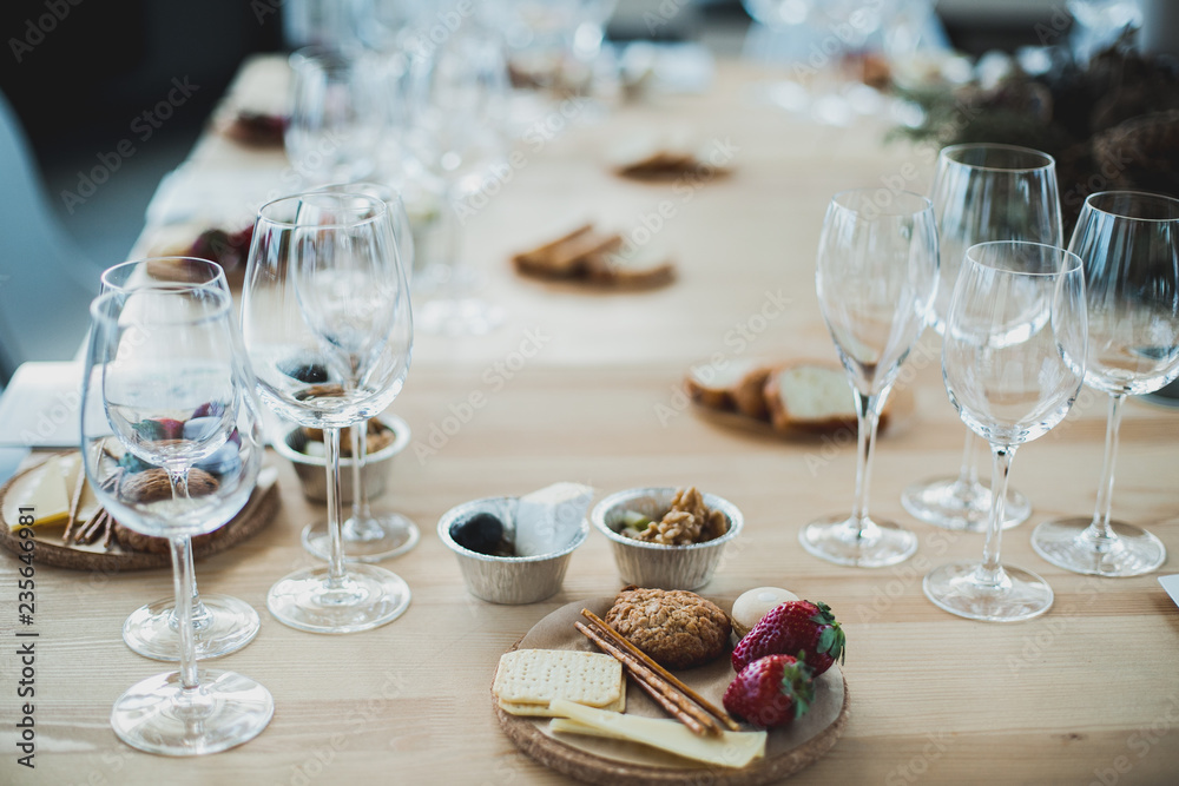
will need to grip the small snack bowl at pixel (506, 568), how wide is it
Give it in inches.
3 inches

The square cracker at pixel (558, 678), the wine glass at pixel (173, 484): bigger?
the wine glass

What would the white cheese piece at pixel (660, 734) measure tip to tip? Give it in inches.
4 inches

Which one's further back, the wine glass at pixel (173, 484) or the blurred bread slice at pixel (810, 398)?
the blurred bread slice

